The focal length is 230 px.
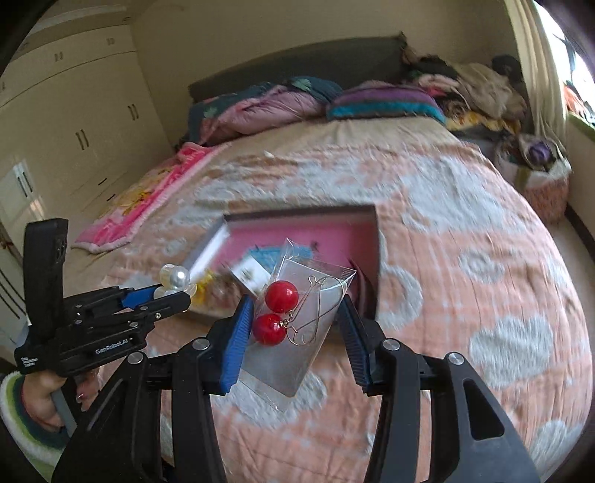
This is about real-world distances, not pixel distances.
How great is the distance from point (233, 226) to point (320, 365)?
331 millimetres

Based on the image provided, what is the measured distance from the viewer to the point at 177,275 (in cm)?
19.4

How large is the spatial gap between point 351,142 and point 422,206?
0.476 m

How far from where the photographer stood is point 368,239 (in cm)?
34.7

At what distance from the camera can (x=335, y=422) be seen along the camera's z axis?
17.2 cm

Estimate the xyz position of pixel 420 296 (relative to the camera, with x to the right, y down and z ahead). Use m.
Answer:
(0.154, 0.065, 0.248)

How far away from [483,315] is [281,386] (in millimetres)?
255

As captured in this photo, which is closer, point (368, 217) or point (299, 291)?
point (299, 291)

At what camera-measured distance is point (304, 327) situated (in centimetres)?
11.5

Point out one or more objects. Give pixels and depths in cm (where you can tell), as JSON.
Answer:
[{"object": "basket", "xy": [543, 186]}, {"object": "box", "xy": [298, 234], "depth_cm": 40.1}]

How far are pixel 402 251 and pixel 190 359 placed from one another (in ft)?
1.031

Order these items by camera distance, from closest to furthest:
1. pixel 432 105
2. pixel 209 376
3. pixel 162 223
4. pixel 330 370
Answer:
1. pixel 209 376
2. pixel 330 370
3. pixel 162 223
4. pixel 432 105

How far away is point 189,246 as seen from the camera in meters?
0.461

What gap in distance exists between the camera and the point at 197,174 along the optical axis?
36.16 inches

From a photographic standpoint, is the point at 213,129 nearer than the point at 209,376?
No

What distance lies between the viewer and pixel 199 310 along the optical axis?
12.24 inches

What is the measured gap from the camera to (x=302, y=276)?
0.130m

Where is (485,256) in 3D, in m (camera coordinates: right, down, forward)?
(0.284, 0.019, 0.254)
